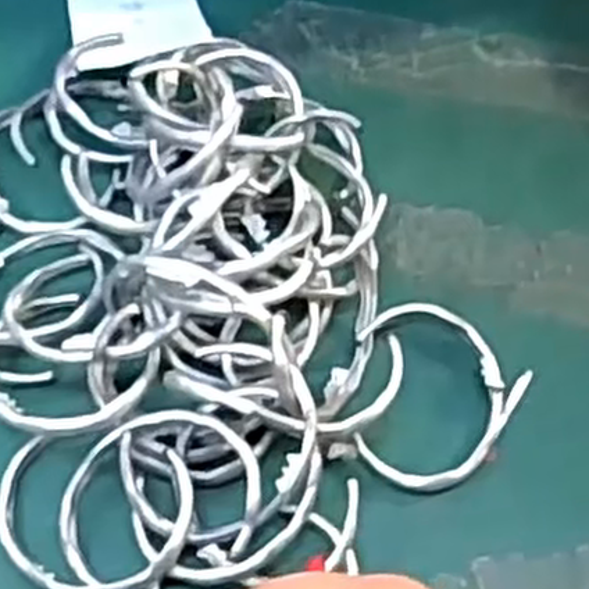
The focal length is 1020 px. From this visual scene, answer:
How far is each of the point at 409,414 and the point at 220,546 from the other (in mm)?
80

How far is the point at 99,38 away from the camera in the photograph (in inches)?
17.13

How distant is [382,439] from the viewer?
36.5 centimetres

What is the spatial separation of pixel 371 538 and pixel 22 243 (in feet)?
0.567

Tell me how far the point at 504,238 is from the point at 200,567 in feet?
0.565

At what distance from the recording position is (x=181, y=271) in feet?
1.125

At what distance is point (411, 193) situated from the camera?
1.372 ft

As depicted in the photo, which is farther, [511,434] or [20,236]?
[20,236]

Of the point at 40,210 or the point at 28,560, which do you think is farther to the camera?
the point at 40,210

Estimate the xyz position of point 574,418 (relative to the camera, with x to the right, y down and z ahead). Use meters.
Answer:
(0.101, 0.045, 0.369)

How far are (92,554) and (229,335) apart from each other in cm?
8.5

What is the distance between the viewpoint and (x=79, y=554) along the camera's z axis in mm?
347

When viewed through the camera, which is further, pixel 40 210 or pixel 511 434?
pixel 40 210

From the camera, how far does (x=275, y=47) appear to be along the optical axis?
456 mm

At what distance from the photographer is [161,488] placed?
1.167 ft

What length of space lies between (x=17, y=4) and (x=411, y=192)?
0.204m

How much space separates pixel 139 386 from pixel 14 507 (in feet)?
0.187

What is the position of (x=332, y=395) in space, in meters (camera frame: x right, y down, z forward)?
(0.014, 0.036, 0.370)

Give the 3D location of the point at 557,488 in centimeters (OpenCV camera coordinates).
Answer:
(9.2, 6.7, 35.7)

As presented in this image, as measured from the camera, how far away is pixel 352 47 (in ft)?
1.496

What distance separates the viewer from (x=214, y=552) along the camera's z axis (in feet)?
1.120
